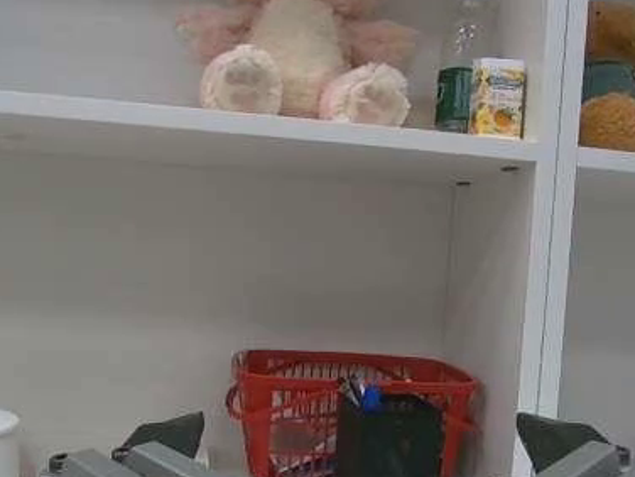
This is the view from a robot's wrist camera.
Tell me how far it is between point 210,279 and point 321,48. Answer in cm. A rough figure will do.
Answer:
Approximately 30 cm.
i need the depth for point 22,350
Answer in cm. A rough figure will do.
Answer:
Approximately 76 cm.
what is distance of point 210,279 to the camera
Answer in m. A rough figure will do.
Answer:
Approximately 0.79 m.
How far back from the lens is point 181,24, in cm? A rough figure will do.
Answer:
Approximately 67 cm.
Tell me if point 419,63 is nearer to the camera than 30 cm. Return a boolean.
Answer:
False
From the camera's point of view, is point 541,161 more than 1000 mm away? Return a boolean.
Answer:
False
